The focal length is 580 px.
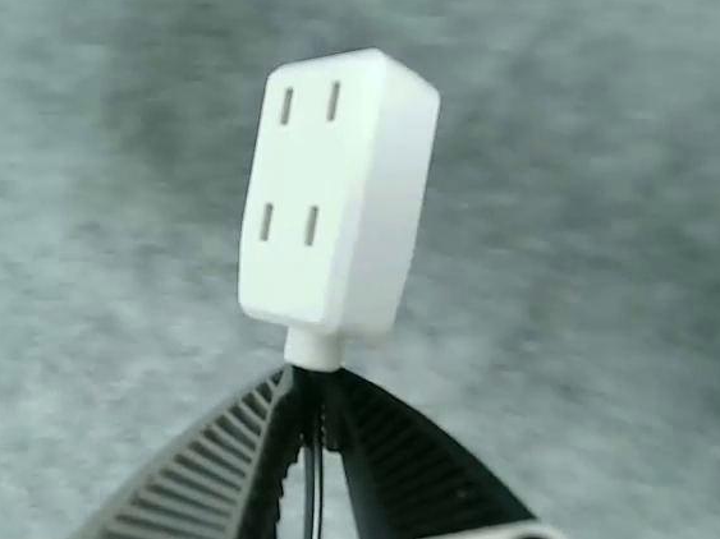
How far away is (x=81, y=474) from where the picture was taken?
0.20 metres

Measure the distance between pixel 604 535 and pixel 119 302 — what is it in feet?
0.54

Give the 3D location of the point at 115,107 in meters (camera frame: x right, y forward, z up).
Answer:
(-0.067, 0.160, 0.044)

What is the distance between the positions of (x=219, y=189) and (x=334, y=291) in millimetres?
70

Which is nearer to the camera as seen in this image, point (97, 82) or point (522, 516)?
point (522, 516)

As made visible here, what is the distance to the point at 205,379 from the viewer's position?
0.18 metres

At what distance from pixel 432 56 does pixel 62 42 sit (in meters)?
0.10

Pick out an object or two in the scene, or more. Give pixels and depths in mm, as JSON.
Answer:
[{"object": "white outlet socket", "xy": [335, 194], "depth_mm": 104}]

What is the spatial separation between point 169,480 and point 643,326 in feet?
0.40

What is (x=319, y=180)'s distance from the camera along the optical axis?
0.11 m

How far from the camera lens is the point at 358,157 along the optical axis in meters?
0.10

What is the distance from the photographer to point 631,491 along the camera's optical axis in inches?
6.82

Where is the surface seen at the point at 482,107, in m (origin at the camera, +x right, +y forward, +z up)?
(0.029, 0.139, 0.038)

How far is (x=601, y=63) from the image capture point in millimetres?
133

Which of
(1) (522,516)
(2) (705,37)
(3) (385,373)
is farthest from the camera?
(3) (385,373)

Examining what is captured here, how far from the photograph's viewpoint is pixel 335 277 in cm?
10.4

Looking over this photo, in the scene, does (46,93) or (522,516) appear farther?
(46,93)

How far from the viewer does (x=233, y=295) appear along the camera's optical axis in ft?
0.54
